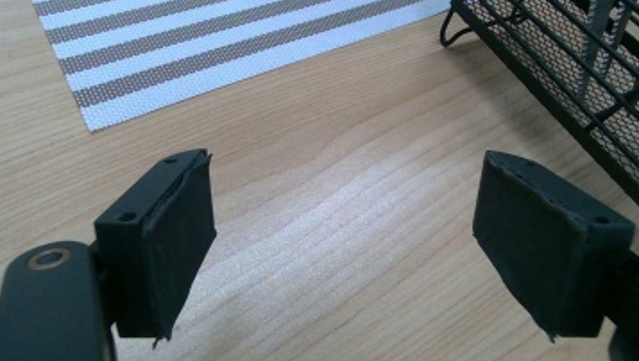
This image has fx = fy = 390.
### Do you think the striped placemat at pixel (237, 27) or the surface at (591, 349) is closer to the camera?
The surface at (591, 349).

### the surface at (480, 27) further than 20 inches from cam
No.

### In this photo, does the surface at (305, 124) lie less than 20 inches from the point the shot was taken from?
Yes.

